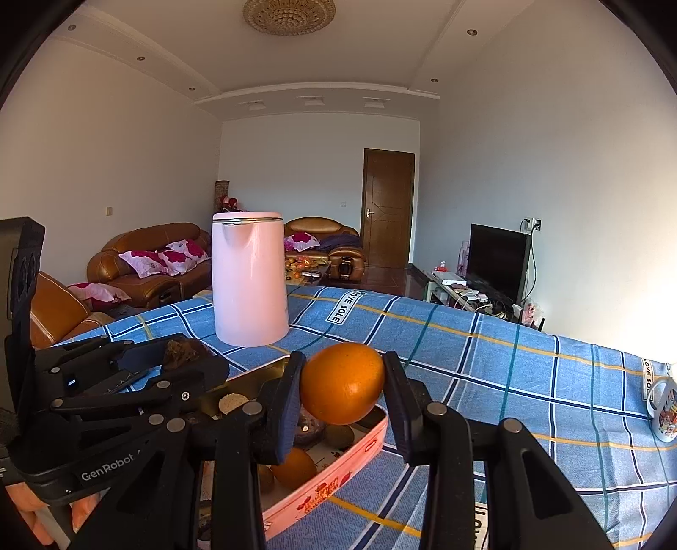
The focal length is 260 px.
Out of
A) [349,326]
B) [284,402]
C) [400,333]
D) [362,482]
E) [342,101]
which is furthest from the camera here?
[342,101]

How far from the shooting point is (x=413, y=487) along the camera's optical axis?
6.93 inches

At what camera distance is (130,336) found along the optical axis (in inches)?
13.20

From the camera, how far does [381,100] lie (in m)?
3.144

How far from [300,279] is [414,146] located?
3.464 metres

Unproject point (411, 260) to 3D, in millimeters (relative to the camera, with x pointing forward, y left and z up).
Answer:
(4548, -1266, 552)

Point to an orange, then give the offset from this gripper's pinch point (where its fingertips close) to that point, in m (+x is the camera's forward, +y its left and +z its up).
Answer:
[343,383], offset (-0.033, 0.000, 0.001)

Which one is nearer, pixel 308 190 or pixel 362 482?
pixel 362 482

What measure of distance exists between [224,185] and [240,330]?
447.9cm

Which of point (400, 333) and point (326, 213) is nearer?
point (400, 333)

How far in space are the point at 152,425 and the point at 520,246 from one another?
1.719 metres

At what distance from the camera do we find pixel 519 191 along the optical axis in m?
1.474

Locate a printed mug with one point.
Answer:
(667, 410)

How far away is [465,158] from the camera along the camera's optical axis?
229.9 cm

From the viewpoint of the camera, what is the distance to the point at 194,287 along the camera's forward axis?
83.66 inches

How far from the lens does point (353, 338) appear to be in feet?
1.417

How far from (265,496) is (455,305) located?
1.832 meters

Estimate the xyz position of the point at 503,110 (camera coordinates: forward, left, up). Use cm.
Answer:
(144.3, -134.5, 150.0)

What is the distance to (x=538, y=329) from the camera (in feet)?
3.611
